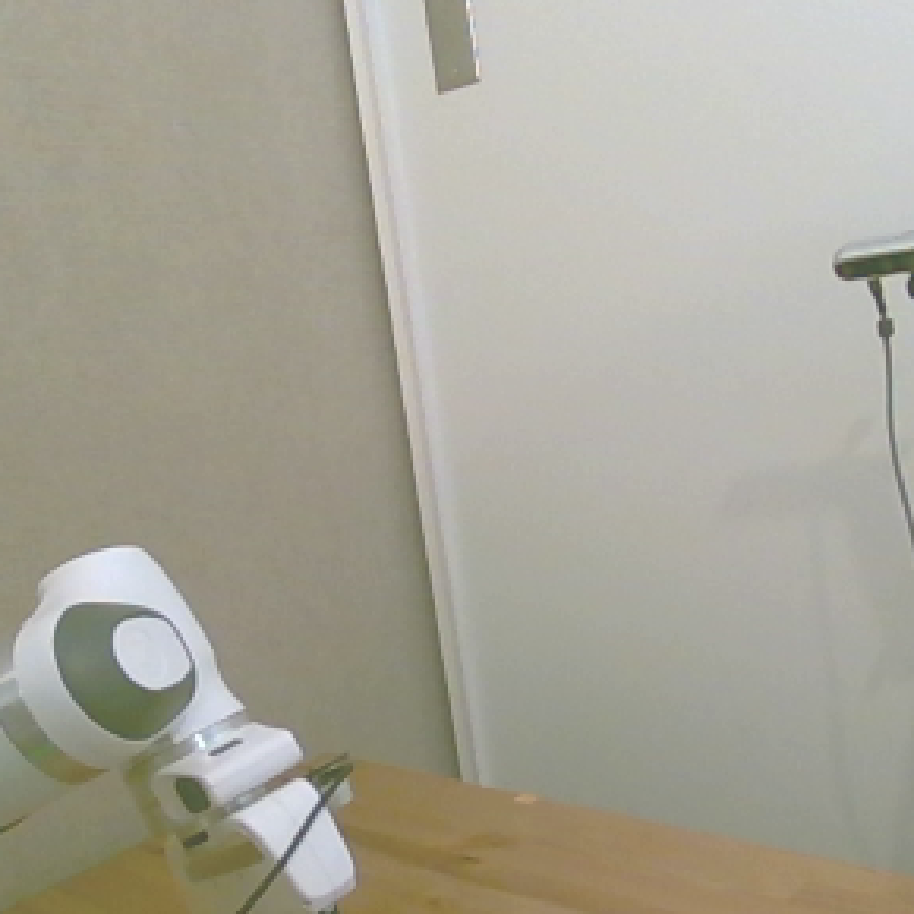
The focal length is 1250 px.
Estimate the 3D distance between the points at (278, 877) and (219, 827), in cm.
4.8
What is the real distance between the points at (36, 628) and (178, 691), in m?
0.083
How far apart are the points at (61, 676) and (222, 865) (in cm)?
19.3
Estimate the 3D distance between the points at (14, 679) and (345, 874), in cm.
21.3
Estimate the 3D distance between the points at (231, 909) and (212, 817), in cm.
9.2
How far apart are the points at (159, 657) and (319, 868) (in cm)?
15.2
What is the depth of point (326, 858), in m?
0.722
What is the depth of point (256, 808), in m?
0.719
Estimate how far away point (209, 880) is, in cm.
81.8
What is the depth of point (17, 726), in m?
0.670
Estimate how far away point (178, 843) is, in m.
0.832
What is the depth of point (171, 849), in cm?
84.5
